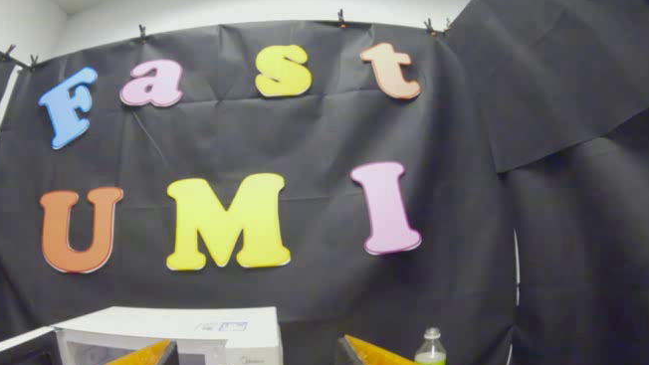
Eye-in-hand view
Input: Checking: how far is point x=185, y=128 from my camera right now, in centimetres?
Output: 90.9 centimetres
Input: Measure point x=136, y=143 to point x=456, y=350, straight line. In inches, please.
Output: 49.3 inches
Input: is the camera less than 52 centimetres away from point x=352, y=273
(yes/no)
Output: no
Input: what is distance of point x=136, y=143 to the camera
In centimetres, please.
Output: 86.1 centimetres
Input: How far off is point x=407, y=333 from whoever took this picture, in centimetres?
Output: 81.0 centimetres
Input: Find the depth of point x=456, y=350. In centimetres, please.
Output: 81.3 centimetres
